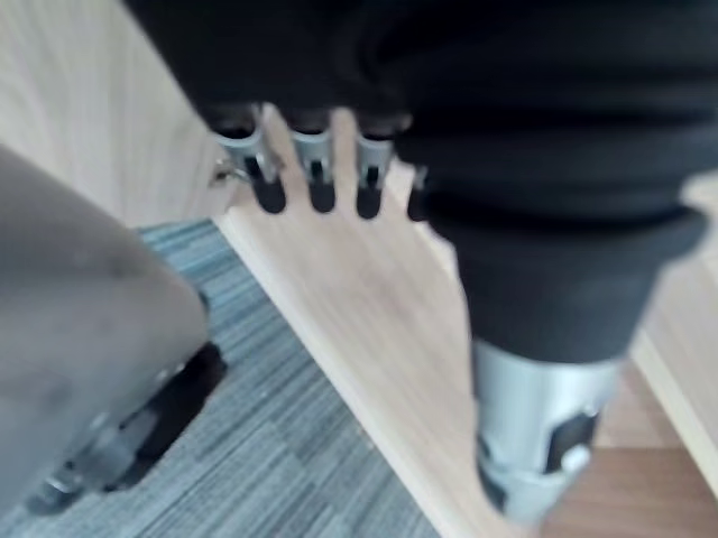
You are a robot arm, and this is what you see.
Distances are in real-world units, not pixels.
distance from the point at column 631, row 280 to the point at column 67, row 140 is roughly 14.5in
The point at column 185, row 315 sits 4.2in from the camera.
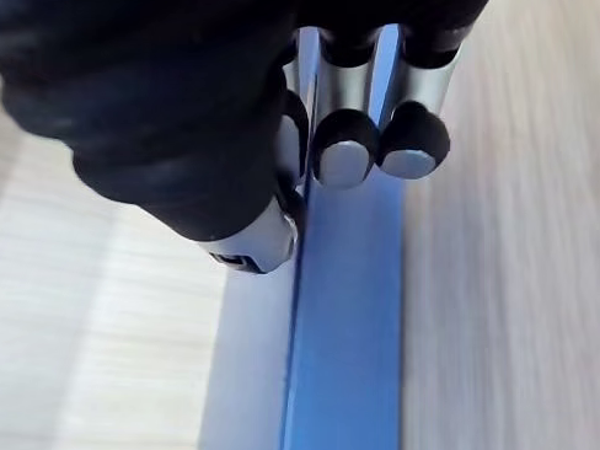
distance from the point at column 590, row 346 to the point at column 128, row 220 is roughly 14.3in
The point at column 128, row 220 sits 14.1in from the camera.
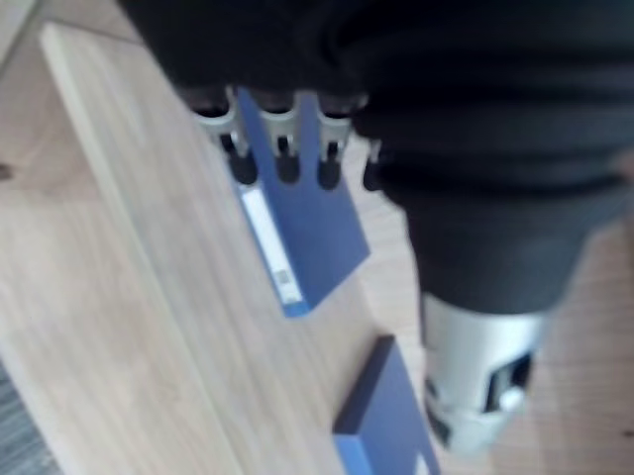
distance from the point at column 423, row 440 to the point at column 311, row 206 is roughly 18.6in
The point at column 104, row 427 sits 19.9in from the camera.
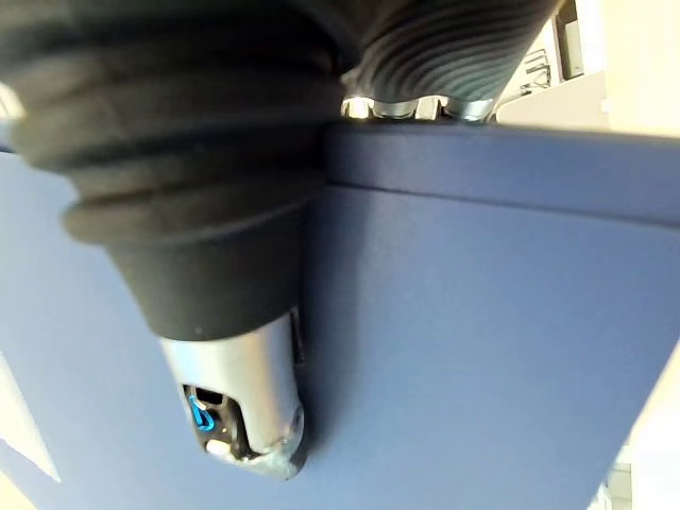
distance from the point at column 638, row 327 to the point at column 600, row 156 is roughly 1.5in
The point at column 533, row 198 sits 2.7in from the camera.
